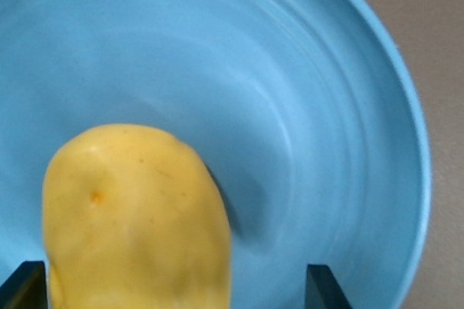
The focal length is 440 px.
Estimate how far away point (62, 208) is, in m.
0.131
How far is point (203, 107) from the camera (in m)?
0.155
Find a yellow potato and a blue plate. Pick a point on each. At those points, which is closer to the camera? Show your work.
Yellow potato: pixel (139, 242), depth ≈ 12.4 cm
Blue plate: pixel (73, 9), depth ≈ 14.6 cm
Depths: 12.4 < 14.6
Closer to the camera: yellow potato
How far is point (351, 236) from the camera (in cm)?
15.9
